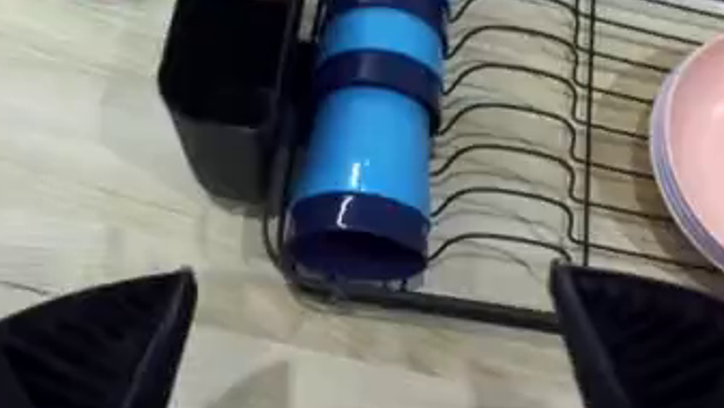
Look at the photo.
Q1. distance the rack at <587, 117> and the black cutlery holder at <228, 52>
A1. The 3D distance between the rack at <587, 117> and the black cutlery holder at <228, 52> comes to 24.5 cm.

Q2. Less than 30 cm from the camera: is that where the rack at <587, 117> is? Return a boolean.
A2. False

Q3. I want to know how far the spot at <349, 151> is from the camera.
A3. From the lens, the spot at <349, 151> is about 39.1 cm away.

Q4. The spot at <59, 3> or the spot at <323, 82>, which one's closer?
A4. The nearer to the camera, of the spot at <323, 82> and the spot at <59, 3>, is the spot at <323, 82>.

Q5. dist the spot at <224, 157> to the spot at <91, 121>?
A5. The segment joining the spot at <224, 157> and the spot at <91, 121> has a length of 13.5 cm.

